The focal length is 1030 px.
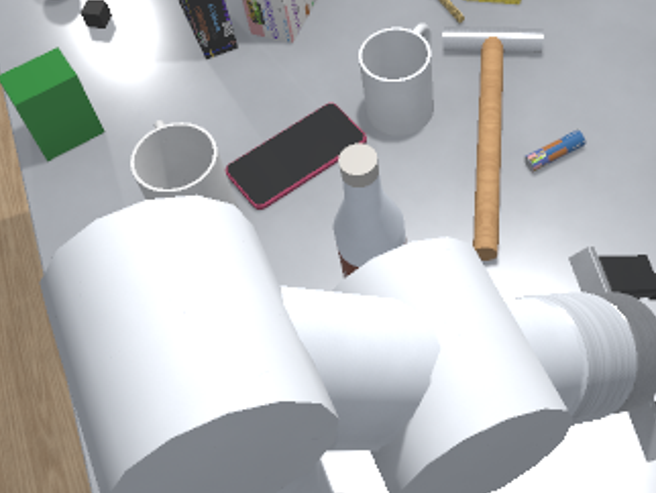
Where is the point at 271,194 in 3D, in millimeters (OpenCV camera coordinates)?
(-56, -53, 1059)

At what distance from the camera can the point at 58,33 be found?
1.225 metres

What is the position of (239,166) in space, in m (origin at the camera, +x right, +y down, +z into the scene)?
(-0.091, -0.084, 1.083)

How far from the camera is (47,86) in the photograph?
3.457ft

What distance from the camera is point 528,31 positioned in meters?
1.111

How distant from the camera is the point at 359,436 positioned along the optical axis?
449mm

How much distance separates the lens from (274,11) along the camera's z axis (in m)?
1.138

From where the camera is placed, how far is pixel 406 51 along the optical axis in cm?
107.7

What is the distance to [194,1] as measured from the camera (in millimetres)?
1102

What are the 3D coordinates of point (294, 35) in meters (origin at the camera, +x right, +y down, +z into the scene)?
(-0.038, -0.240, 1.174)

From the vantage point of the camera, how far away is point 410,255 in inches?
19.24

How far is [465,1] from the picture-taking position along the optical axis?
1181 mm
